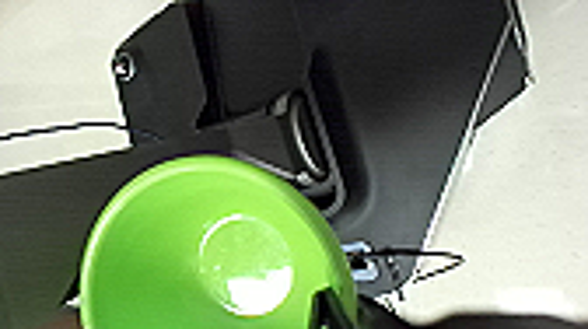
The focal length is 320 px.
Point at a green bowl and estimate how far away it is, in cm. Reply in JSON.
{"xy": [218, 253], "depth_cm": 18.0}
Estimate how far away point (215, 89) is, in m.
0.543
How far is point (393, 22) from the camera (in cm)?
38.1
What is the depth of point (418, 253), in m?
0.377
